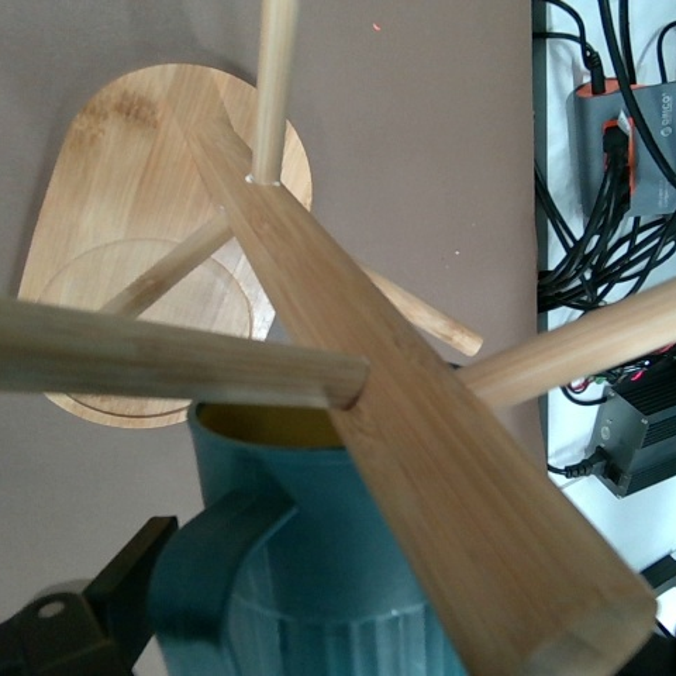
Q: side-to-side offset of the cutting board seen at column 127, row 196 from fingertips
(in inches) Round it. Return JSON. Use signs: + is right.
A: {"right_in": -5}
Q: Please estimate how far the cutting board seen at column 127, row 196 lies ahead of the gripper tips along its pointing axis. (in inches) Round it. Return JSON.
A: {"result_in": 5}
